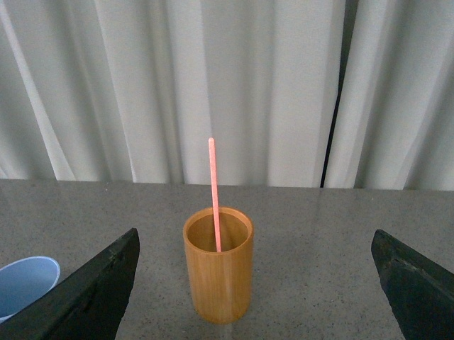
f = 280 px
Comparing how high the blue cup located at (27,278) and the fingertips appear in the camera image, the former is lower.
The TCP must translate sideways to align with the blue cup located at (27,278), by 9.5 inches left.
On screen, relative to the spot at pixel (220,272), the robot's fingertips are higher.
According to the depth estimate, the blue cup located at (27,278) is 12.8 inches from the camera.
